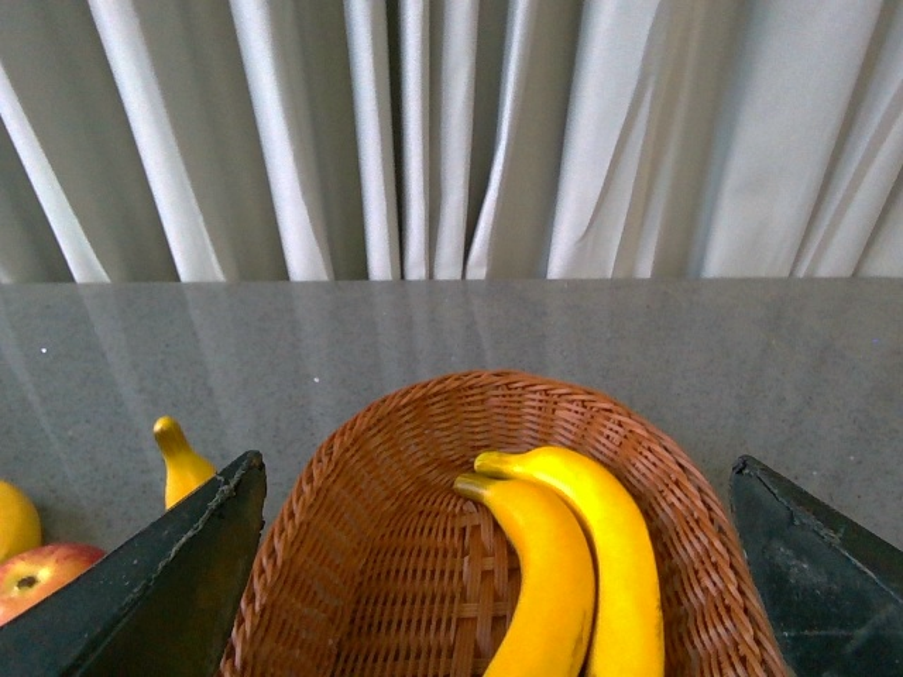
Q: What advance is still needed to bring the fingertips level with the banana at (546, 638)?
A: Something like 3.1 in.
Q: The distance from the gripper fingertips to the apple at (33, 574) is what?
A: I'd put it at 11.6 in.
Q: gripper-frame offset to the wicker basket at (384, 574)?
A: Head 1.9 in left, 8.5 in down and 5.7 in forward.
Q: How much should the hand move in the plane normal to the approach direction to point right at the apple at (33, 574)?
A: The sideways and vertical offset from the gripper's axis to the apple at (33, 574) is 8.6 in left and 6.6 in down.
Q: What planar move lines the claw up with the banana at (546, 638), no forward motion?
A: 1.4 in right and 6.9 in down, roughly.
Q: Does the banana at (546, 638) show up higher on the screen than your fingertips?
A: No.
